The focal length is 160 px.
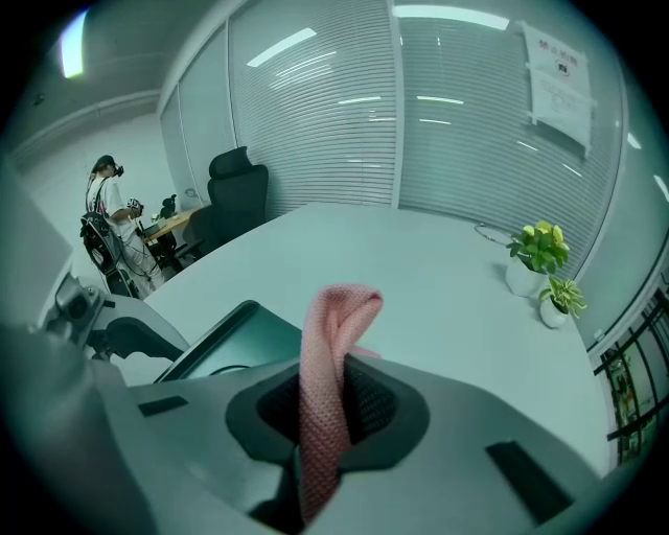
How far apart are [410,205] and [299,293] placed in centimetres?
64.0

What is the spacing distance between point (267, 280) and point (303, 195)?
0.719 meters

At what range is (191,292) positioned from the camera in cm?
27.4

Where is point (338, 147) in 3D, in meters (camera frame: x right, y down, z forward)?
(0.018, -0.574, 0.620)

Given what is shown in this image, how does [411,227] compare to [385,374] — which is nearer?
[385,374]

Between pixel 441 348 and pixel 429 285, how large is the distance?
121 mm

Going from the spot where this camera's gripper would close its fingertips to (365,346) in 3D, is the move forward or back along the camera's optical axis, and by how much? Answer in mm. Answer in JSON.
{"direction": "forward", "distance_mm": 75}

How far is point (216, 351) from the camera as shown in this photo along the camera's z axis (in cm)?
11.2

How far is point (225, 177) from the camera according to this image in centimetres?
81.6

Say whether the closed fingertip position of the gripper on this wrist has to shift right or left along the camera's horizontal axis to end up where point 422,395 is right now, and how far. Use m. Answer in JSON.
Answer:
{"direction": "right", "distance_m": 0.040}

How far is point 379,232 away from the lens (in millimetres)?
443

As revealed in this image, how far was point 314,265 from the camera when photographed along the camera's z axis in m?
0.324

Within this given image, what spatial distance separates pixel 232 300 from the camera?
0.253m

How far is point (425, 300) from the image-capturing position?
0.231m

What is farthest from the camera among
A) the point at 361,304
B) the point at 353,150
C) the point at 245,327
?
the point at 353,150

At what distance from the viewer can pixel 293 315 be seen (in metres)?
0.225

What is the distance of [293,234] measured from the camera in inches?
18.39

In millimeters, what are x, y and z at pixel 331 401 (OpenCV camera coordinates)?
(-1, 65, 65)

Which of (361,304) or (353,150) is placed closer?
(361,304)

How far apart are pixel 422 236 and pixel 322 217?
1.177ft

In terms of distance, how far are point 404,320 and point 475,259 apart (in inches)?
11.34

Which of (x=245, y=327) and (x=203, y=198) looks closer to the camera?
(x=245, y=327)

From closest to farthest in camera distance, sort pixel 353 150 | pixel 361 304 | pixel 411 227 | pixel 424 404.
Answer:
pixel 424 404 → pixel 361 304 → pixel 411 227 → pixel 353 150

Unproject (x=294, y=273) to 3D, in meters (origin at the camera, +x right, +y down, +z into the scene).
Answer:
(-0.079, 0.003, 0.307)

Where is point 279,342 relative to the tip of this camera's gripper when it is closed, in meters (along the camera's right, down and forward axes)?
(-0.039, 0.006, 0.016)

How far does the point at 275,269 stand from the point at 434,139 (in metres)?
0.721

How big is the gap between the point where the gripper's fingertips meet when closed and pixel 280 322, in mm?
54
